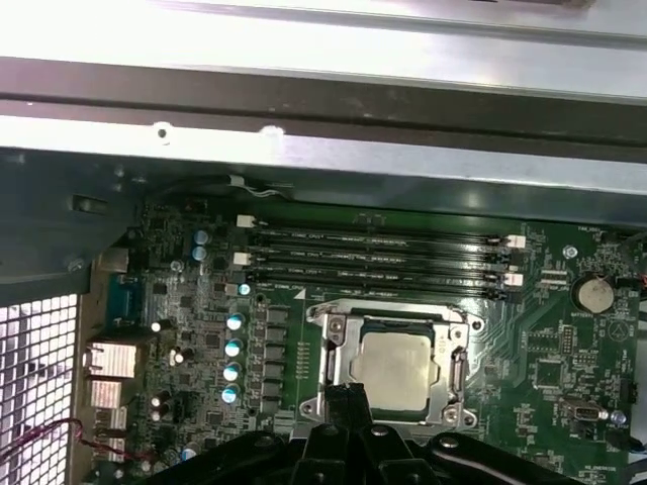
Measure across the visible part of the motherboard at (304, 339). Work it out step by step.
True span: about 29.9 cm
Opposite edges: (107, 337), (635, 343)
Span in the image = sqrt((635 - 107)^2 + (343 - 337)^2) = 528 px
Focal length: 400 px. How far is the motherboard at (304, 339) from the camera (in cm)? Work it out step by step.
Depth = focal length * true span / span in the image = 400 * 29.9 / 528 = 22.7 cm
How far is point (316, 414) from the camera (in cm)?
23.0
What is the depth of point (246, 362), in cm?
23.2
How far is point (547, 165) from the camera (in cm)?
8.3
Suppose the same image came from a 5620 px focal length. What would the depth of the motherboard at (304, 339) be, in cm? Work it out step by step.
Depth = focal length * true span / span in the image = 5620 * 29.9 / 528 = 318.3 cm
